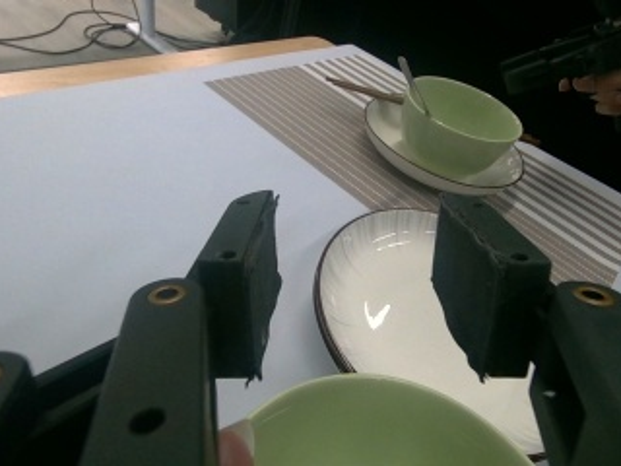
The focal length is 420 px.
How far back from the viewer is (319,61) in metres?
0.60

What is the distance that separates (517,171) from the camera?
0.42m

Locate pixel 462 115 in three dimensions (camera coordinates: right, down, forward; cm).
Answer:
(17.0, -13.1, 46.0)

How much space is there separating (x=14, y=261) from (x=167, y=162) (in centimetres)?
14.0

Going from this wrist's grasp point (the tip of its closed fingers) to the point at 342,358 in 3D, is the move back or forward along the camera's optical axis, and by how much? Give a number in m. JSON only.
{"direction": "forward", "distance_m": 0.103}

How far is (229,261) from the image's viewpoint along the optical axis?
0.08 meters

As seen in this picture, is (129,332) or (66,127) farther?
(66,127)

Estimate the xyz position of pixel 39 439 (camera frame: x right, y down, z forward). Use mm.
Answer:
(-38, 29, 61)

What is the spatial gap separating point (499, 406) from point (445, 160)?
0.23 meters

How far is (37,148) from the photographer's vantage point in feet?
1.12

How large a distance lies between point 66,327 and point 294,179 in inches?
8.42

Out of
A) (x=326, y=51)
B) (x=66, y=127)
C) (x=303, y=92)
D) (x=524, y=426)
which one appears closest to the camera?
(x=524, y=426)

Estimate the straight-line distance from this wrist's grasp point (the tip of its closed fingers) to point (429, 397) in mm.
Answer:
81

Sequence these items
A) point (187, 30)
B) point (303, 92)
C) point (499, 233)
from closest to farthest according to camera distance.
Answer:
point (499, 233), point (303, 92), point (187, 30)

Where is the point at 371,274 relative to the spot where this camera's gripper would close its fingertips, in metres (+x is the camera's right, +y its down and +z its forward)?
(0.029, 0.028, 0.186)

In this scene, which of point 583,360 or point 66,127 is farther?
point 66,127

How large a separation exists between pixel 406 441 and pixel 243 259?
0.12 meters

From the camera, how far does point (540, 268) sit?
7.4 cm

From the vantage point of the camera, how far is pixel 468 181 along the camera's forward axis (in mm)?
414

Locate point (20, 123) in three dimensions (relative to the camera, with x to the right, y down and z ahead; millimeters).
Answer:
(-242, -92, 360)

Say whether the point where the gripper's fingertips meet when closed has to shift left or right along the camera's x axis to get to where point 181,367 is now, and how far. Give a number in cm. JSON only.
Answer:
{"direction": "left", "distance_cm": 3.2}

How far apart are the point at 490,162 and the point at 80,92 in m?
0.40

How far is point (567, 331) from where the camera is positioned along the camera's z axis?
6.4 centimetres

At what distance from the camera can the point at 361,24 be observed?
5.102ft

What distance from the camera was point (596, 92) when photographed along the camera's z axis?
1.368 feet

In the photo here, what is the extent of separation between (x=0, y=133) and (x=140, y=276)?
0.626ft

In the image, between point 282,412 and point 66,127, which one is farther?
point 66,127
